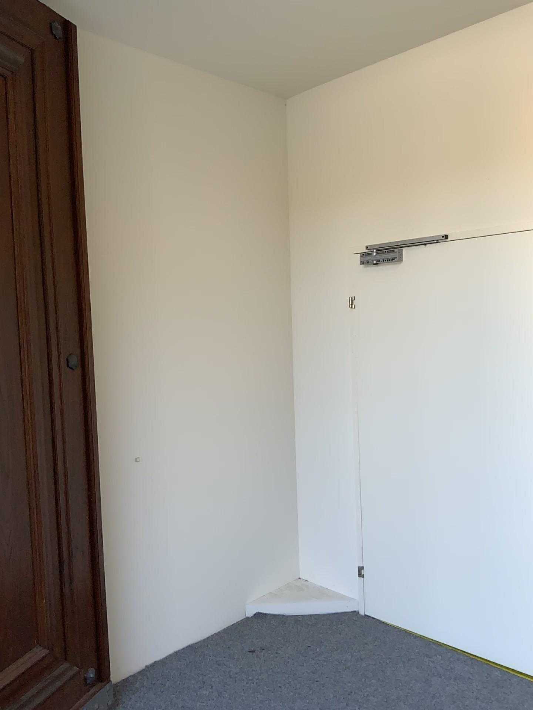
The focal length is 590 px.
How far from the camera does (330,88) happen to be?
324cm

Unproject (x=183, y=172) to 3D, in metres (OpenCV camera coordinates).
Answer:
(-0.42, -0.90, 3.03)

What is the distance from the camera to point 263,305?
347 centimetres

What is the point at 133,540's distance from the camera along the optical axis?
9.34 feet

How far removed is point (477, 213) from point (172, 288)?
4.91 feet

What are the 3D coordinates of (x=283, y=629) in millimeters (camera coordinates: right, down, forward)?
(94, 1498, 3145)

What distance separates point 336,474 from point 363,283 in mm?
1098

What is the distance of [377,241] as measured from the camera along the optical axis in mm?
3109

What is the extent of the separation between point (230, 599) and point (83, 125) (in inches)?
101

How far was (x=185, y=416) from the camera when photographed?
3.05 metres

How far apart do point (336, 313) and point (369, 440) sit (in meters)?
0.72

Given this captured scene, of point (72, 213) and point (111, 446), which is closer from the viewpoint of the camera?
point (72, 213)

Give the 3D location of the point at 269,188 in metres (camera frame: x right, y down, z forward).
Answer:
(0.02, -0.94, 3.51)

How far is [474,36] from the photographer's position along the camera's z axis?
269 centimetres

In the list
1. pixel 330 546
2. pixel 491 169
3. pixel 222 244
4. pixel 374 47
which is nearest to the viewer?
pixel 491 169

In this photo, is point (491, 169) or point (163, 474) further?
point (163, 474)

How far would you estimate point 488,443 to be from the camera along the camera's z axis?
108 inches

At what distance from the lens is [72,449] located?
2.30 m

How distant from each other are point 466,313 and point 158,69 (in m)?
1.89

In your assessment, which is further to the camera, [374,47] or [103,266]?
[374,47]

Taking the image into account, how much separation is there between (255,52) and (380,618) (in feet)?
9.79

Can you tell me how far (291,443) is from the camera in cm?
358

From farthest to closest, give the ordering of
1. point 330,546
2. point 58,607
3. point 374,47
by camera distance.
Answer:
point 330,546
point 374,47
point 58,607
